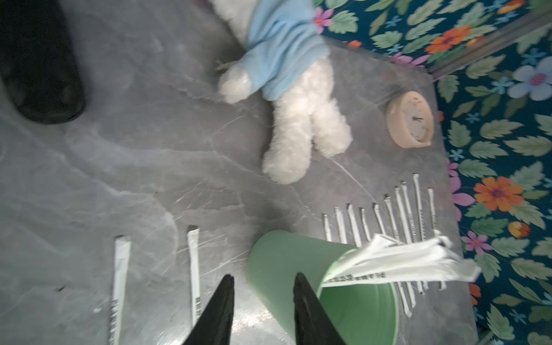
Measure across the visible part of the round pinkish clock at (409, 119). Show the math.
Real size ~ 12.3 cm
Edges: (407, 92), (412, 147)
Apparent size = sqrt((412 - 407)**2 + (147 - 92)**2) = 55 px
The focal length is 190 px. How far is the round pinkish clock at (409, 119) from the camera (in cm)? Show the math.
Distance = focal length * real size / apparent size = 190 * 12.3 / 55 = 42.5 cm
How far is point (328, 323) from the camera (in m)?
0.065
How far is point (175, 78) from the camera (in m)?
0.280
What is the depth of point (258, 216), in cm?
30.5
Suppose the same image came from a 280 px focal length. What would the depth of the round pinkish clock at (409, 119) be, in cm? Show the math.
Distance = focal length * real size / apparent size = 280 * 12.3 / 55 = 62.6 cm
